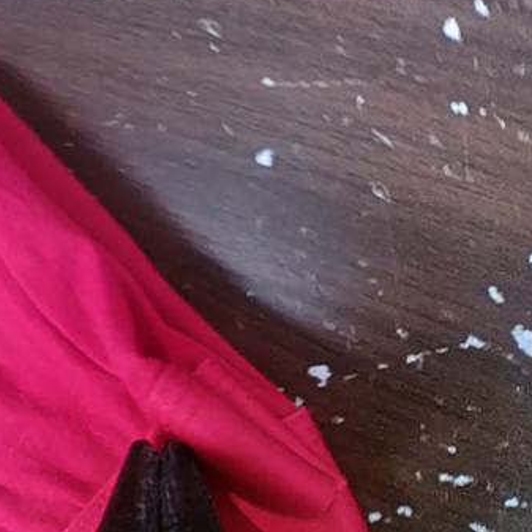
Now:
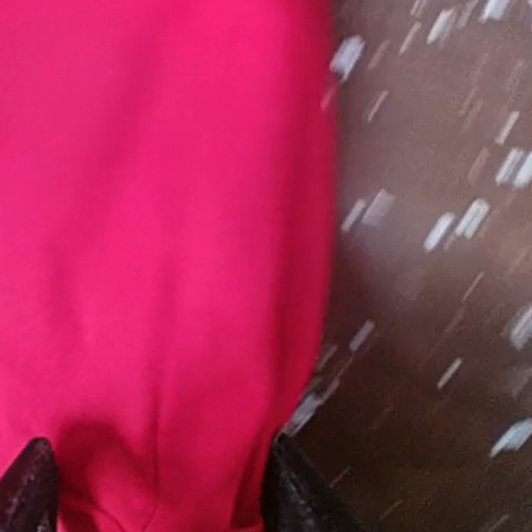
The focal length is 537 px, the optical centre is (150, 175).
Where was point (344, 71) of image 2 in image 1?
[321, 381]
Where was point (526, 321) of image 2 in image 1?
out of view
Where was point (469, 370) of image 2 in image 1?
out of view
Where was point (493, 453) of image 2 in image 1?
out of view
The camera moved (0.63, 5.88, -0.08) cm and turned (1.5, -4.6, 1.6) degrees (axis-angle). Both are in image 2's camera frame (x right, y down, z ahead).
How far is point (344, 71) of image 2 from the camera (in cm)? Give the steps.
In image 1: (321, 381)
Lens distortion: too large to triangulate
Depth by eye ≈ 9.0 cm
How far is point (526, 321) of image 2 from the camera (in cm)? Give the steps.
In image 1: out of view, so can't triangulate
Depth by eye ≈ 7.2 cm
